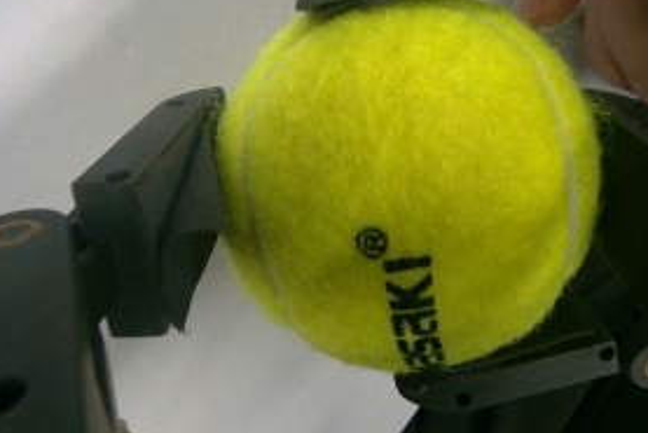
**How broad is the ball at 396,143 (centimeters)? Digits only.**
5.5

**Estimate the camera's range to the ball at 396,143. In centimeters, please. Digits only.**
6.1

